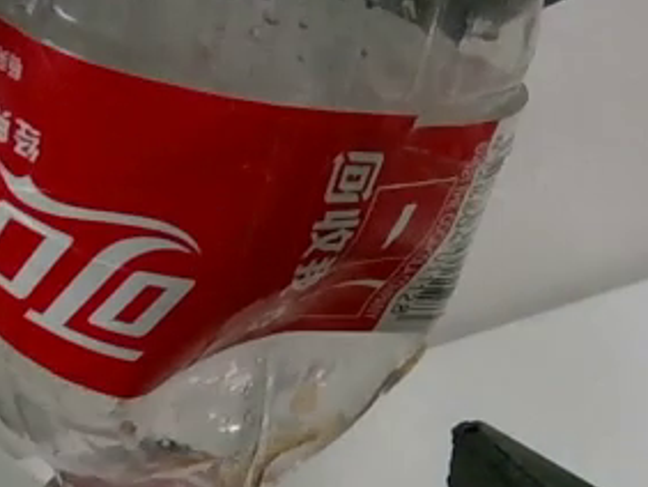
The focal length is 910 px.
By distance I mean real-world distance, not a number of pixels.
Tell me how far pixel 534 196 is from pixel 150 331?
2.116 ft

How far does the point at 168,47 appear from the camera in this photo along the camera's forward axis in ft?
0.255

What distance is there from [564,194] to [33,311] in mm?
652

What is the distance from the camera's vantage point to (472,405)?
0.671 meters

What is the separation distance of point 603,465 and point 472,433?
47.6cm

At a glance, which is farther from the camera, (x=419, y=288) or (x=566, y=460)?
(x=566, y=460)

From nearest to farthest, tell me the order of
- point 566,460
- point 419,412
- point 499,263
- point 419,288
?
point 419,288, point 566,460, point 419,412, point 499,263

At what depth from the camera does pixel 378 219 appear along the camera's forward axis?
0.093 m

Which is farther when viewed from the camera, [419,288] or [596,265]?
[596,265]

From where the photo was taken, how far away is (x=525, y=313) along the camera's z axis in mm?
754

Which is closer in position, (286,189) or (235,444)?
(286,189)

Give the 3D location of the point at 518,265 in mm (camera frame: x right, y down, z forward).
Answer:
(151, 19, 737)

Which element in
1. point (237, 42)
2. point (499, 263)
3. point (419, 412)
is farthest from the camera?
point (499, 263)

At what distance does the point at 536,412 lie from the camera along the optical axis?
25.21 inches

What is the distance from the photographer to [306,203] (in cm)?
8.6

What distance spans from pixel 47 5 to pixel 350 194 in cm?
3.3

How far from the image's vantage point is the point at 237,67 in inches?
3.08

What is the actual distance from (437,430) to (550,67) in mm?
268

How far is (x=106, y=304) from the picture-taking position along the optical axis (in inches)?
3.52

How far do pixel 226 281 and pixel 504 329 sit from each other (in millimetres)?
666

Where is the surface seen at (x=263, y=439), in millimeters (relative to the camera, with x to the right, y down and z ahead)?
(-8, 25, 114)

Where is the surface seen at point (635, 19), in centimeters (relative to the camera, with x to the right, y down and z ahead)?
(20.7, -14.9, 65.1)

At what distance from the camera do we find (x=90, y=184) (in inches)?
3.28
